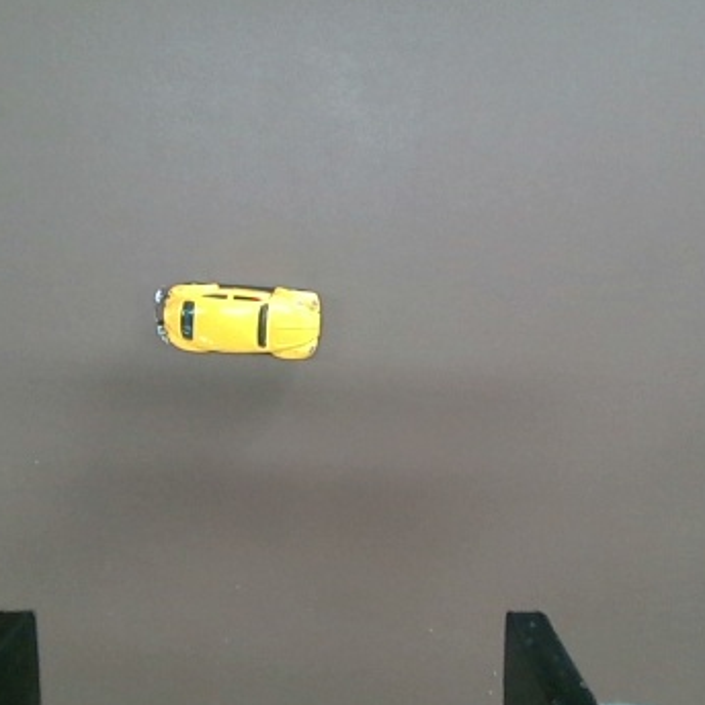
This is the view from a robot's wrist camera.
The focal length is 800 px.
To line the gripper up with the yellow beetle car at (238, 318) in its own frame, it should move 1.8 inches left and 1.4 inches up.
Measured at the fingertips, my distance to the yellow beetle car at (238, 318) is 14.5 inches.
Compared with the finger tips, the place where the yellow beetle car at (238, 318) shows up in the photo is higher.
